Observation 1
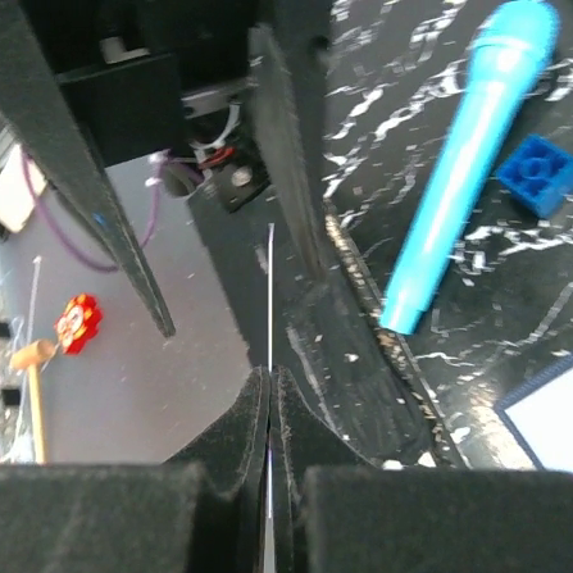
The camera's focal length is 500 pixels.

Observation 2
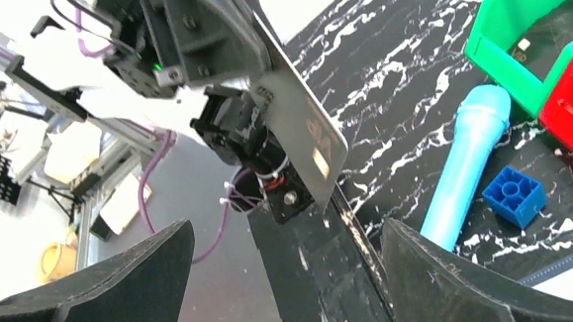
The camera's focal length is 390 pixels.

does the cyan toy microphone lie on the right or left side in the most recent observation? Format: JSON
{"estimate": "right"}
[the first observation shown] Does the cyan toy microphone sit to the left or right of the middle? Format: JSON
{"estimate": "right"}
